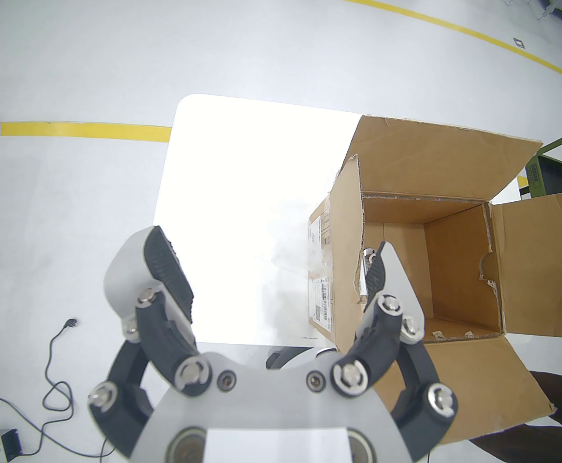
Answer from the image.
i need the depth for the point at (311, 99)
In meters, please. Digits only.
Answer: 1.304
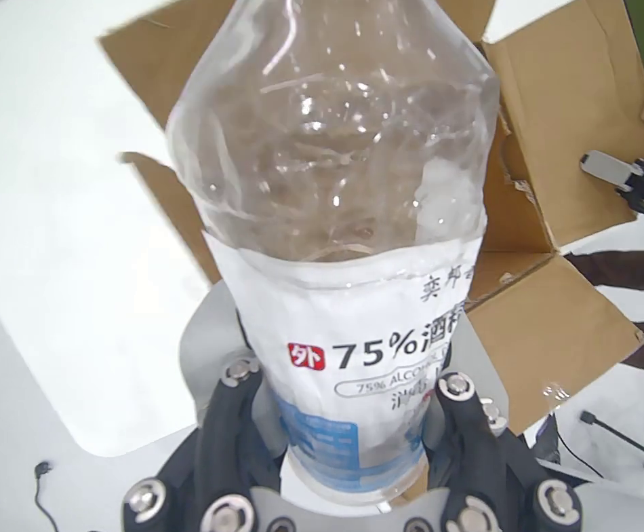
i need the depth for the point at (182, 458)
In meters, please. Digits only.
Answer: 0.077
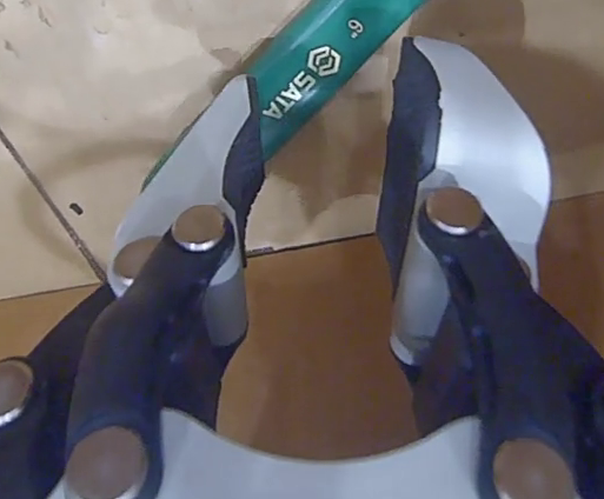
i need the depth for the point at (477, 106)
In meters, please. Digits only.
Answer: 0.101
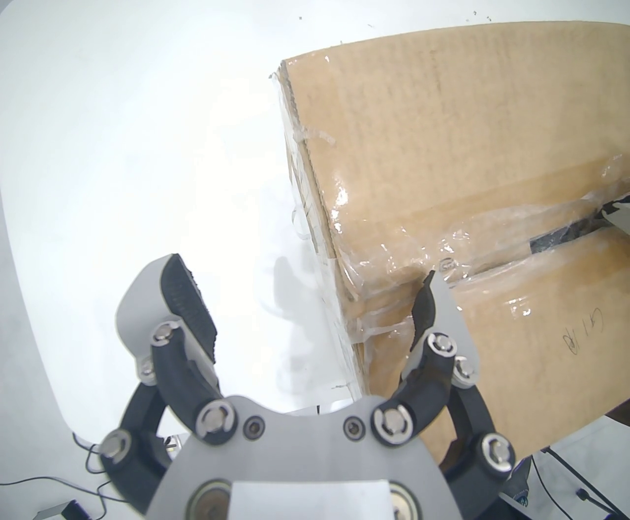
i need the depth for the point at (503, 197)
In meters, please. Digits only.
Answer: 0.111
